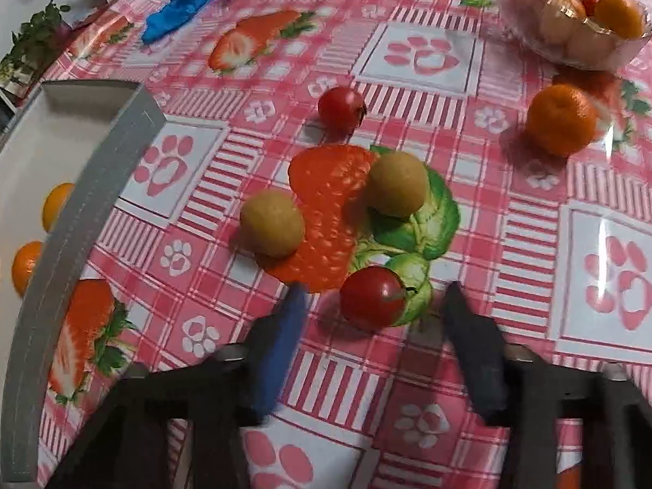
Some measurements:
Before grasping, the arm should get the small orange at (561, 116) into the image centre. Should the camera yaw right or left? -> Right.
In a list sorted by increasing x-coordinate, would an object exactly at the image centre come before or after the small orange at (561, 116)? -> Before.
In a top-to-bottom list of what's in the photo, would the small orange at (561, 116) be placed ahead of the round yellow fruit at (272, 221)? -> Yes.
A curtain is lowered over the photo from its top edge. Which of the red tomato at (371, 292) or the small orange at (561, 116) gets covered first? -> The small orange.
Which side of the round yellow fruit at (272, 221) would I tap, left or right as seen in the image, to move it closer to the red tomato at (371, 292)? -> Left.
